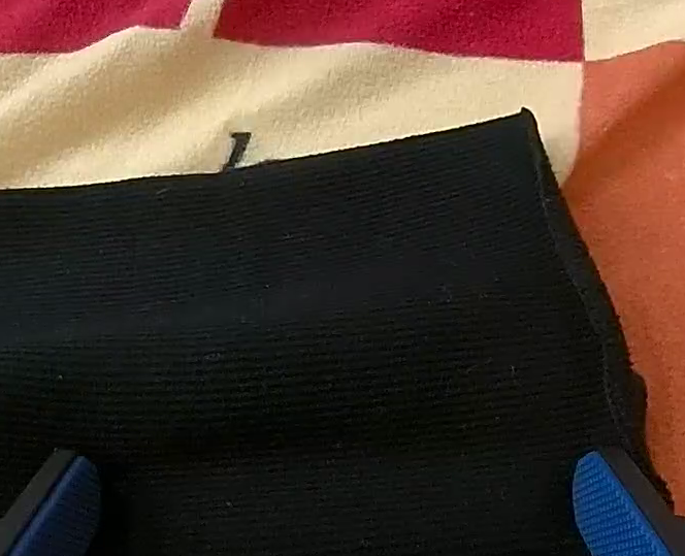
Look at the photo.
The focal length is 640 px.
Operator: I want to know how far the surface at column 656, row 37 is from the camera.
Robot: 0.175 m
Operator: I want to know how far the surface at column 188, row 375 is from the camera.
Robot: 0.115 m
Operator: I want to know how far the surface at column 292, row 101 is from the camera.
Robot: 0.183 m
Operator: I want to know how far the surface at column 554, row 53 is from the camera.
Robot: 0.183 m
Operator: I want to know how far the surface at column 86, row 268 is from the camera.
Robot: 0.138 m
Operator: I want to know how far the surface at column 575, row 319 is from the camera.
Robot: 0.123 m
